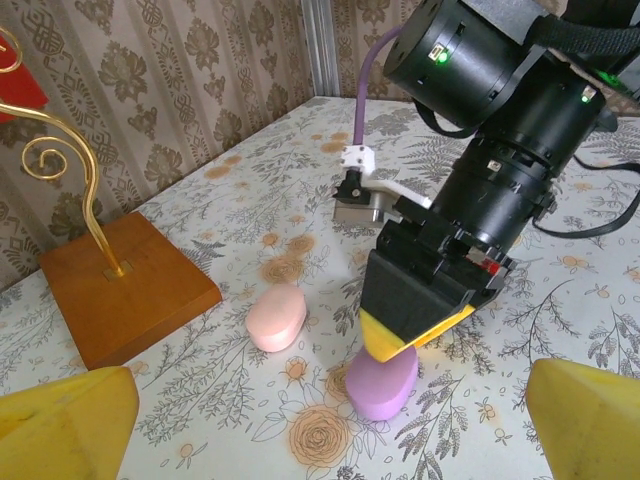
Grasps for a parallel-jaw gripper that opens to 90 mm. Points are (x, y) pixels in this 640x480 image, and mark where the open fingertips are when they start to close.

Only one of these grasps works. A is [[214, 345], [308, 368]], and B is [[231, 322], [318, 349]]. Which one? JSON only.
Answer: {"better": "B", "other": "slips"}

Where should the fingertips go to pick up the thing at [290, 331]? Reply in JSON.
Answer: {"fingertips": [[241, 327], [319, 318]]}

